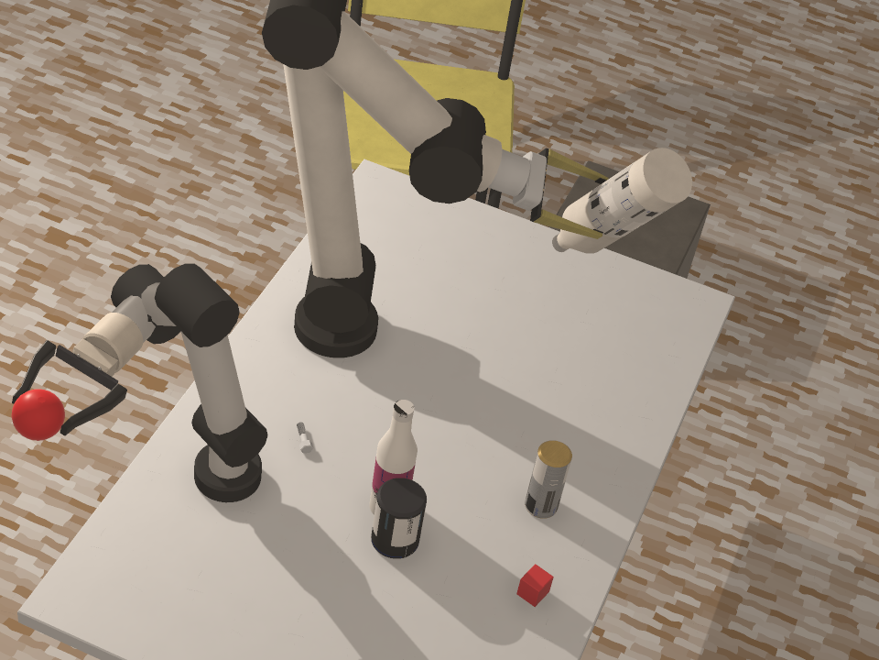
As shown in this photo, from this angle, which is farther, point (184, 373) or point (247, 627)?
point (184, 373)

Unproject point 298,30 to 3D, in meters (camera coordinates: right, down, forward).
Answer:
(-0.197, -0.419, 2.230)

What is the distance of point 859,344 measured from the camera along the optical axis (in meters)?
4.12

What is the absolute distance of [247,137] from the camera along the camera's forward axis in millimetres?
4403

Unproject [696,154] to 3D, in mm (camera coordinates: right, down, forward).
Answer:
(742, -507, 4592)

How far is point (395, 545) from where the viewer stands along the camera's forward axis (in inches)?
93.56

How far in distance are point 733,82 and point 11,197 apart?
218.6 cm

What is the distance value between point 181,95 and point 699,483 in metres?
1.85

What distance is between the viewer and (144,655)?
2235mm

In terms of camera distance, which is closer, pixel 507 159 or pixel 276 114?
pixel 507 159

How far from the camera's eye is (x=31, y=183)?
13.657ft

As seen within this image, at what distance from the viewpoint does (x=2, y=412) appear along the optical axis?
3.61m

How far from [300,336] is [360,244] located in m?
0.20

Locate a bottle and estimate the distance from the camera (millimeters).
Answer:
[627,201], 2392 millimeters

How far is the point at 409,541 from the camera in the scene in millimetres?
2376

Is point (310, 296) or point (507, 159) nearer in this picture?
point (507, 159)

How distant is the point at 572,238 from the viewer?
8.299 ft

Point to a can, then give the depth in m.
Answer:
[548,478], 2.420 m

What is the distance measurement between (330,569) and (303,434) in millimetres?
253
